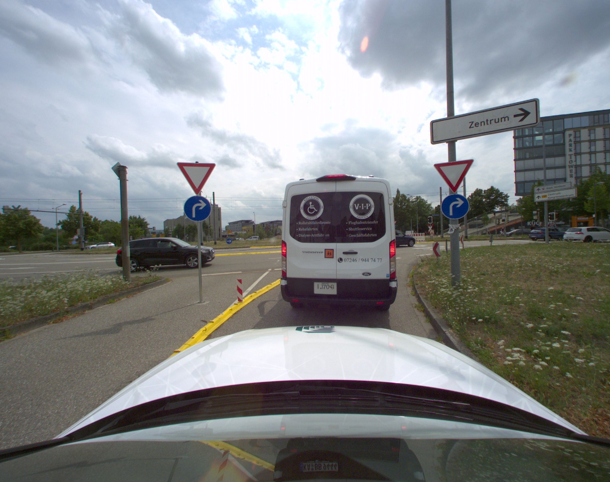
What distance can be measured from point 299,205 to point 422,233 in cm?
2703

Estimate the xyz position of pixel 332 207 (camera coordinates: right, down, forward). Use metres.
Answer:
(0.48, -0.57, 4.00)

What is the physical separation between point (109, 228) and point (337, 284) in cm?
10023

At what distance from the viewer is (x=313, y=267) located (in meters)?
3.95

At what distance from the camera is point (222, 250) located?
22050mm

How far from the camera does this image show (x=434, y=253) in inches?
364

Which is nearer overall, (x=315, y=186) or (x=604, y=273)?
(x=315, y=186)

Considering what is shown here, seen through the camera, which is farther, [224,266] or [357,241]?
[224,266]

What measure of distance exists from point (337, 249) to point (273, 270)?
6723 millimetres

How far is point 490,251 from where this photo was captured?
521 inches

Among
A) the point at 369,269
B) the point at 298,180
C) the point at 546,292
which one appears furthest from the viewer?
the point at 546,292

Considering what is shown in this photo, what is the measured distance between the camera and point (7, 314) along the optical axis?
14.5 feet

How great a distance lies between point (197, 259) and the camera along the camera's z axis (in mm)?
11533

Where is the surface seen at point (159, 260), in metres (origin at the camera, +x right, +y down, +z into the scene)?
(-6.63, 0.86, 11.09)

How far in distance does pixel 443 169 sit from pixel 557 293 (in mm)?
3384

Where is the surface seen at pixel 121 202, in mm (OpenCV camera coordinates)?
(-5791, -1212, 7670)

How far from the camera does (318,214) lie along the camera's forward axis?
4.01 m

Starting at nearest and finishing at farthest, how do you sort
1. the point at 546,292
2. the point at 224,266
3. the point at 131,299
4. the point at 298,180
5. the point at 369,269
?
the point at 369,269 → the point at 298,180 → the point at 546,292 → the point at 131,299 → the point at 224,266

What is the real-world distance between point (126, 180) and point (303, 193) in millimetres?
6925

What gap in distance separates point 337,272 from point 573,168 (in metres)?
85.8

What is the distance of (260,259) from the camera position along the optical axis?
14325mm

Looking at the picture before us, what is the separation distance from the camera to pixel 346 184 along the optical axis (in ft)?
13.1

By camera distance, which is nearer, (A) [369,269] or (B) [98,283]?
(A) [369,269]
